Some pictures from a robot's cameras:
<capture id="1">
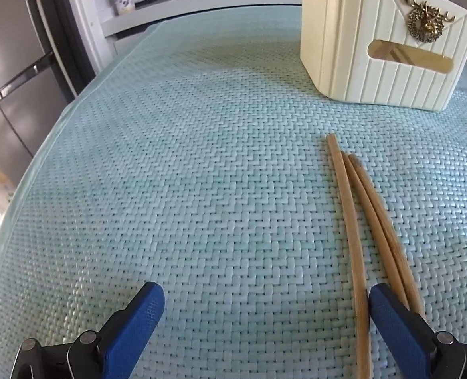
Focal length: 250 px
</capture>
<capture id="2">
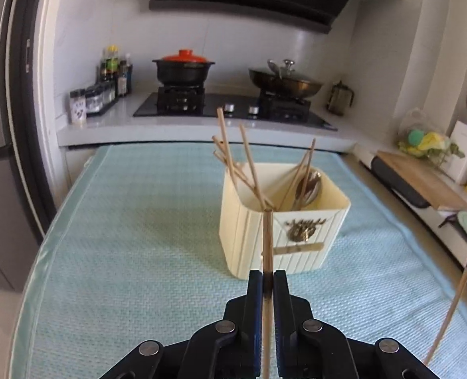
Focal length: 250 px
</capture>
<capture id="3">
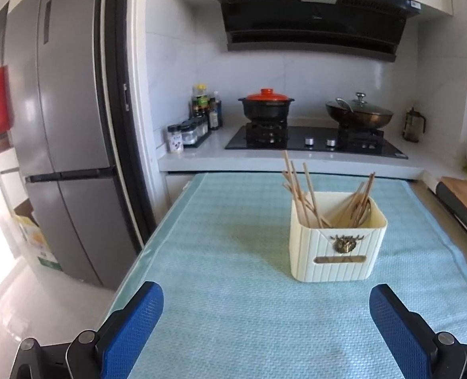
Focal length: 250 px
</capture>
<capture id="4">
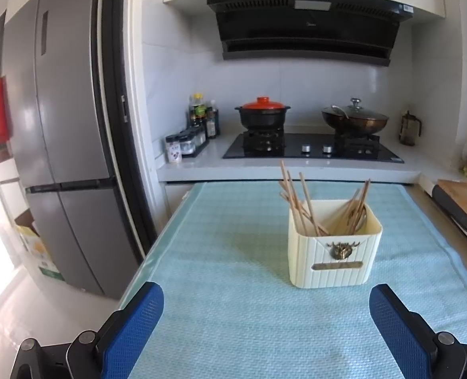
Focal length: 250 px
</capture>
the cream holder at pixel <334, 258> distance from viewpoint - 38.0 centimetres
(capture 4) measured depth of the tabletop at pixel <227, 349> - 32.3 centimetres
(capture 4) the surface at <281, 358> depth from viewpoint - 29.7 centimetres
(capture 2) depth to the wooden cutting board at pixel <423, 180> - 56.6 centimetres
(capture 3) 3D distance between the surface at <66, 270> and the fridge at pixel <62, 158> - 90.8 centimetres
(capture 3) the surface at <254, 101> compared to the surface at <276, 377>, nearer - the surface at <276, 377>
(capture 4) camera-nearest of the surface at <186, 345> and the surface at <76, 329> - the surface at <186, 345>
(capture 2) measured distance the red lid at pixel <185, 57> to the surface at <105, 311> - 86.9 centimetres
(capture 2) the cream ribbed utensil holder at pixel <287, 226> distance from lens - 29.0 centimetres
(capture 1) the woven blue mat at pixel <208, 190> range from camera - 15.6 centimetres
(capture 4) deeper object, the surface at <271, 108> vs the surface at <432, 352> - the surface at <271, 108>
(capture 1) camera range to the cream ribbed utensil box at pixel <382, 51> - 15.0 centimetres
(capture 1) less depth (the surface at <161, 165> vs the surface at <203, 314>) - the surface at <203, 314>
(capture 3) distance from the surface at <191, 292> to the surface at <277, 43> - 116.4 centimetres
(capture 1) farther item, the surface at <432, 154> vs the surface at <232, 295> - the surface at <432, 154>
